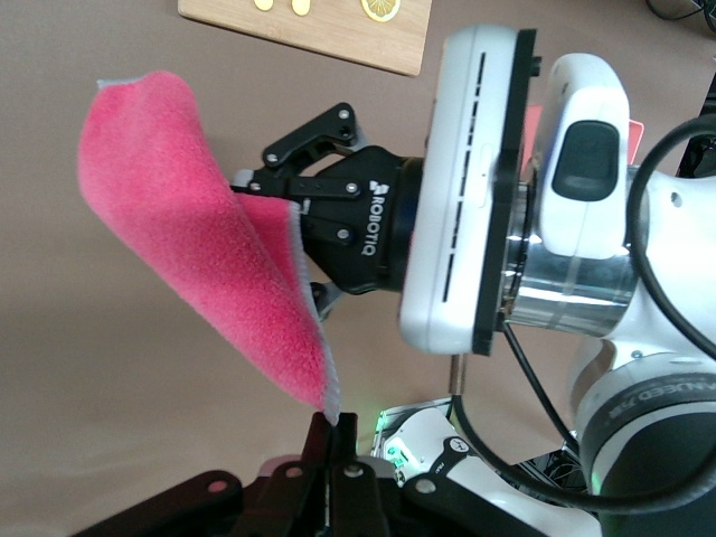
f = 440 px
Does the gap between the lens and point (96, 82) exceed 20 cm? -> Yes.
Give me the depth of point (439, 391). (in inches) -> 37.4
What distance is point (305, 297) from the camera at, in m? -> 0.169
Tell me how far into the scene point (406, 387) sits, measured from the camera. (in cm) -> 89.2
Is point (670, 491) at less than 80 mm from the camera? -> No.
